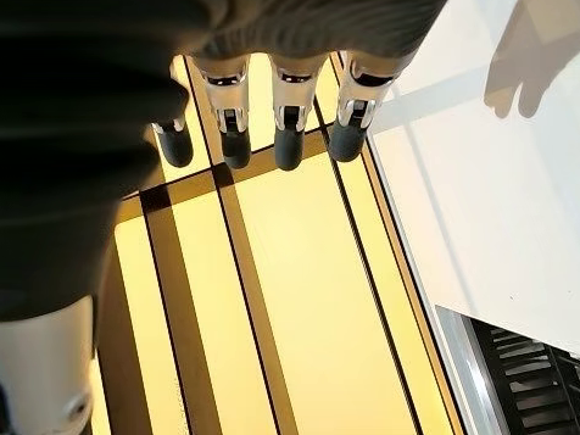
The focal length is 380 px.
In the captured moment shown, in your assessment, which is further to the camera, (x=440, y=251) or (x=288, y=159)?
(x=440, y=251)

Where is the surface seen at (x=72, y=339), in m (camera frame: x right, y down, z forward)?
(-0.039, 0.022, 0.062)

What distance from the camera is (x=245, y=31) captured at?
0.087 metres

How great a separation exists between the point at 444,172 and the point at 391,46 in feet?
0.895

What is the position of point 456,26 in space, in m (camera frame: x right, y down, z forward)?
(0.091, -0.105, 0.244)

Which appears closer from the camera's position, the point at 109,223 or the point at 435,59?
the point at 109,223

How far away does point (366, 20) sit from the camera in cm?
8.8

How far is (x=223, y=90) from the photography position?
0.481 ft

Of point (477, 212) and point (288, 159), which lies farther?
point (477, 212)

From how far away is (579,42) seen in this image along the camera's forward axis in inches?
5.83

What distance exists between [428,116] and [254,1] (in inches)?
12.18

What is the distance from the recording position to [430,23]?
0.317ft

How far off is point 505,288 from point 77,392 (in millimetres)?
291

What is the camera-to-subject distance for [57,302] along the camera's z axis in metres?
0.058

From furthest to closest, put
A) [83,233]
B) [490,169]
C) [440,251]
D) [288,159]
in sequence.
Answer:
[440,251] → [490,169] → [288,159] → [83,233]

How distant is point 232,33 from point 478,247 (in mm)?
293

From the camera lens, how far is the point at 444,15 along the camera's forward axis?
10.21 inches

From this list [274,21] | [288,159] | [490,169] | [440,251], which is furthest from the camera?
[440,251]

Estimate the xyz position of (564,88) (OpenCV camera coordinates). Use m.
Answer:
(0.100, -0.047, 0.164)

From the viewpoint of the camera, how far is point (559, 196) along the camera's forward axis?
187mm

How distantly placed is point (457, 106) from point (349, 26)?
8.44 inches

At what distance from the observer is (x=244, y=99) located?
0.526 feet
